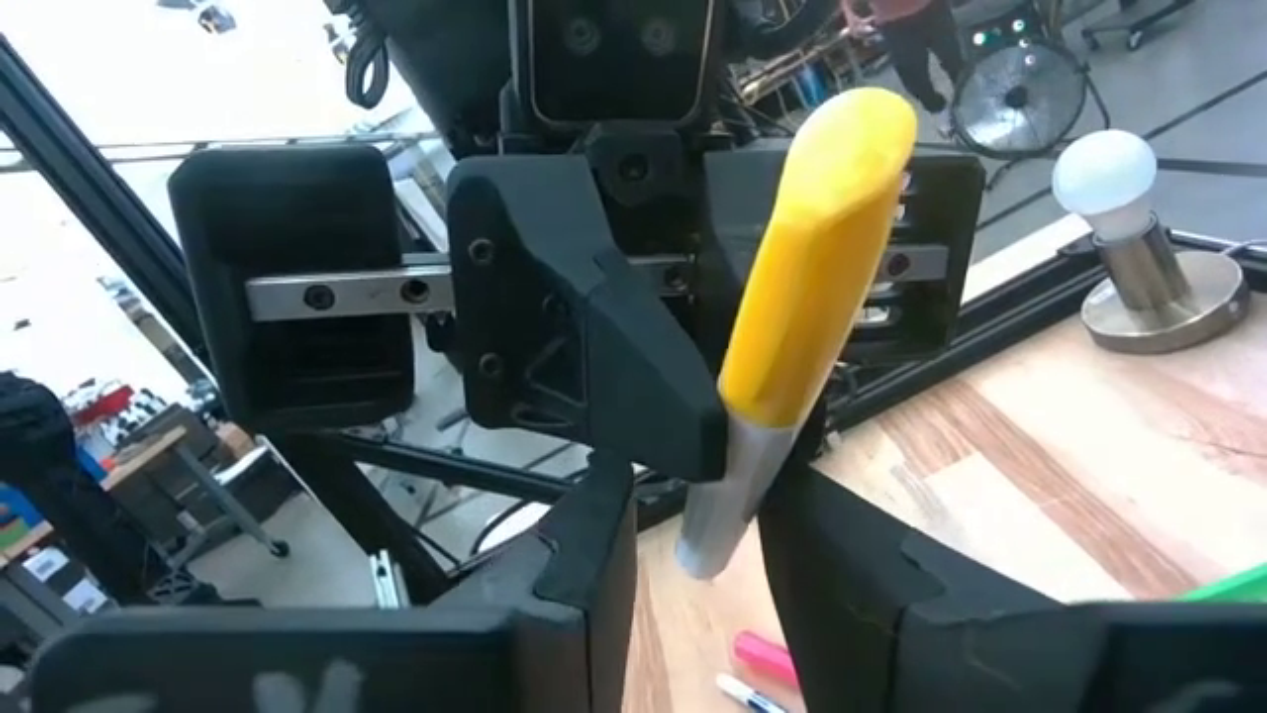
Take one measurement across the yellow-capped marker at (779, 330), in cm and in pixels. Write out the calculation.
Actual span: about 1.1 cm
Endpoints: (738, 317), (840, 349)
Span in pixels = sqrt((840 - 738)^2 + (349 - 317)^2) = 107 px
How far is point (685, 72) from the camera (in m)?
0.165
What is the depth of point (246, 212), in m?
0.132
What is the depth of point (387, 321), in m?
0.151
